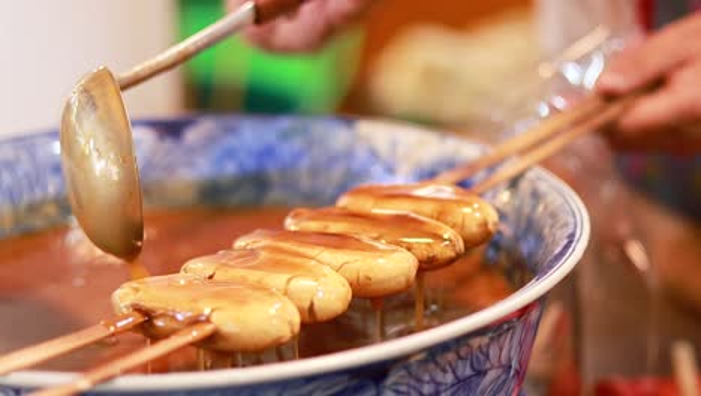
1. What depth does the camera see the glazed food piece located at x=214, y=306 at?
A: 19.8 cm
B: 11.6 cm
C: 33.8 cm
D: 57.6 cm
D
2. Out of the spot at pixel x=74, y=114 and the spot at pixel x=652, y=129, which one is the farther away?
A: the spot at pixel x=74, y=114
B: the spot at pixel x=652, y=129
B
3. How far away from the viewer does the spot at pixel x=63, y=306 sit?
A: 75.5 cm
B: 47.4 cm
A
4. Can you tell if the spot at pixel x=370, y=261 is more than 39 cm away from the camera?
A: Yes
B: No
A
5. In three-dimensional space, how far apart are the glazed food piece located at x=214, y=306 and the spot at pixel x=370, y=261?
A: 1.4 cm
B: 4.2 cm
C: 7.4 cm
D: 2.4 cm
C
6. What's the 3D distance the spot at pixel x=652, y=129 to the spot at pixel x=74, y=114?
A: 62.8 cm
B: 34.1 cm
B
